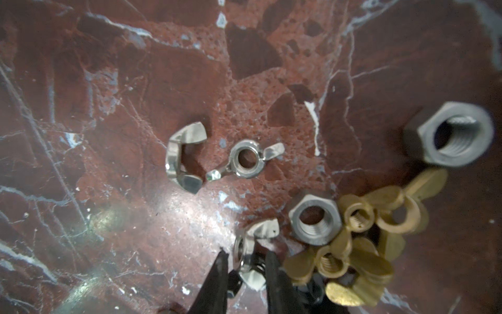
(1) If the photo were a map with north at the top, would the marble be south of the silver nut near (448, 154)?
Solution: no
(2) Suppose the marble stays put and the silver nut near (448, 154) is blown toward it. Would the silver nut near (448, 154) drift to the right in the photo?
Solution: no
(3) If the items were listed from top to bottom as they appear in the image, would the silver nut near (448, 154) come before the marble?
Solution: no
(4) Which way does the silver nut near (448, 154) travel if it's shoved outward, away from the photo's middle, left or right?
Solution: right
(5) When the marble is dragged toward the photo's centre, which side of it leads, right or left?
Solution: right
